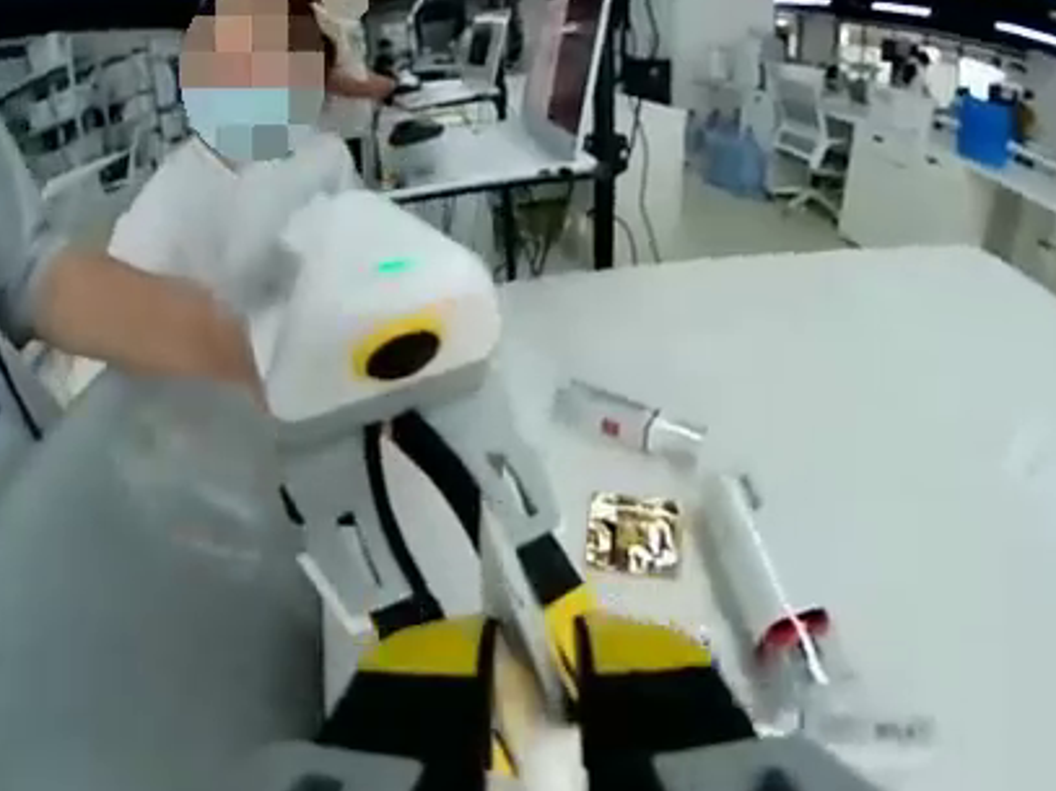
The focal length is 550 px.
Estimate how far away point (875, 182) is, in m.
2.33
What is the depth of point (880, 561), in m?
0.30
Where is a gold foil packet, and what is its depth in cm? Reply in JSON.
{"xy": [634, 532], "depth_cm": 34.5}
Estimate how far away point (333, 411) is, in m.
0.15
